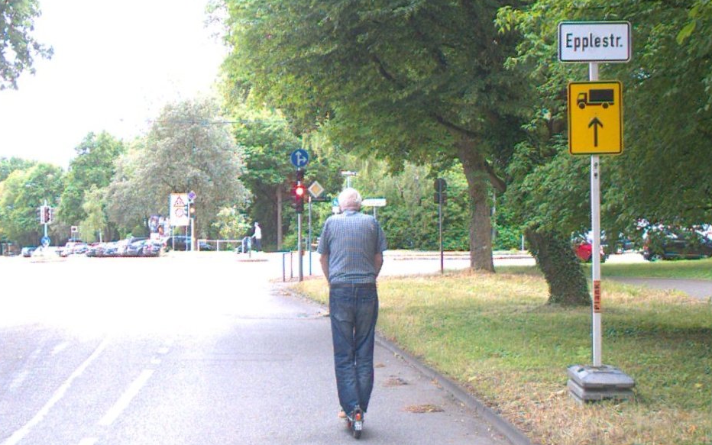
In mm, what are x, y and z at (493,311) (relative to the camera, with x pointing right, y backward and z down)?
(2265, -20552, 1416)

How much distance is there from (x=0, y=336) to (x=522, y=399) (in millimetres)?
11425

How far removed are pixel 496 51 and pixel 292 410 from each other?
29.3ft

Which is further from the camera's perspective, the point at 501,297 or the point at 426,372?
the point at 501,297

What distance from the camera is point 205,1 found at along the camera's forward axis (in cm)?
3215

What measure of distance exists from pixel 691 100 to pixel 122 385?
6.34m

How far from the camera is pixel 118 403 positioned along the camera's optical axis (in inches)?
450

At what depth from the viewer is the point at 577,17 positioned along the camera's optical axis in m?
12.0

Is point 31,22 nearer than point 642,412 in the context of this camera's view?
No

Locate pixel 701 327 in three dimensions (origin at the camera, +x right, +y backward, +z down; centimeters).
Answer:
(448, -1624, 131)

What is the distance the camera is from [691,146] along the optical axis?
12.1 m

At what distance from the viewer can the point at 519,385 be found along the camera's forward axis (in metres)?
11.6

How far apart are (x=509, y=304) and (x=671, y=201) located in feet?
31.5

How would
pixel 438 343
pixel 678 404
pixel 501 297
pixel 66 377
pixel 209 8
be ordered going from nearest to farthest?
pixel 678 404 < pixel 66 377 < pixel 438 343 < pixel 501 297 < pixel 209 8

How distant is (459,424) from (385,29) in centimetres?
1101

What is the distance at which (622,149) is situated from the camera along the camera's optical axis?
34.1 ft

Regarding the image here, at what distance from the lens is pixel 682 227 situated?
1455 centimetres

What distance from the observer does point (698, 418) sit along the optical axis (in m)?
8.84

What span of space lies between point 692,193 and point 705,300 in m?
9.56

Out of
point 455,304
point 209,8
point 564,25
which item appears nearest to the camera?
point 564,25

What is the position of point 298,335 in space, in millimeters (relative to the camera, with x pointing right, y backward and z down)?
(-934, -19817, 1738)

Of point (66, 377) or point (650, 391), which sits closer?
point (650, 391)

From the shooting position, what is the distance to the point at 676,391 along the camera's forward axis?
10.5 m
